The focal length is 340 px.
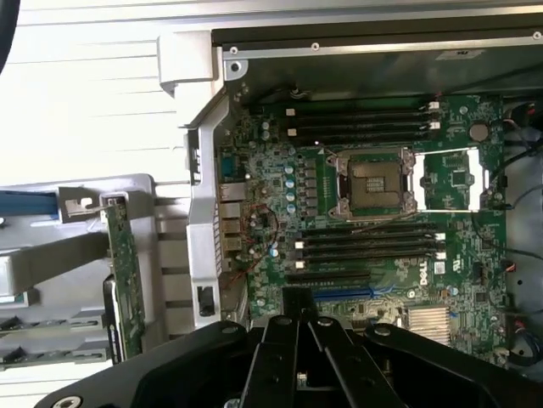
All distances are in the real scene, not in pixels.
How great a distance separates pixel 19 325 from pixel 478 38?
498 mm

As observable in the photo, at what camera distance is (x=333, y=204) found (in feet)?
1.168

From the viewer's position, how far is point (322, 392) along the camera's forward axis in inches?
3.08

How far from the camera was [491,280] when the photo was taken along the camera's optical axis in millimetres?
358

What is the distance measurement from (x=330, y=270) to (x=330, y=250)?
2.3 cm

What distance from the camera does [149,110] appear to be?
374 millimetres

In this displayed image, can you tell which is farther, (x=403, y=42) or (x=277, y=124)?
(x=277, y=124)

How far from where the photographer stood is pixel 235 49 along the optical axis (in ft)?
0.666

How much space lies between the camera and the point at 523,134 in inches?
13.83

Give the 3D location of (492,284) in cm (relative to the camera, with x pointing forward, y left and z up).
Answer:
(36.0, -24.2, -8.3)

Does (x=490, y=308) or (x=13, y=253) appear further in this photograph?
(x=490, y=308)

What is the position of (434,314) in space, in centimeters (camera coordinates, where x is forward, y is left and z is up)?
(35.6, -17.6, -11.5)

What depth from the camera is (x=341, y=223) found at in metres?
0.357

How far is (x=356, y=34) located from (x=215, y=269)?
0.555 ft

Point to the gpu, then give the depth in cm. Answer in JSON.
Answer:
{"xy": [125, 285], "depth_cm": 31.6}

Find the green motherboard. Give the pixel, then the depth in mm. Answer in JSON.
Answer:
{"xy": [356, 230], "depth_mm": 355}

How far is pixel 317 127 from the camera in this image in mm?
350

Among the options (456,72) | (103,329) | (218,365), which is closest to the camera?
(218,365)

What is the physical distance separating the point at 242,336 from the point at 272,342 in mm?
10
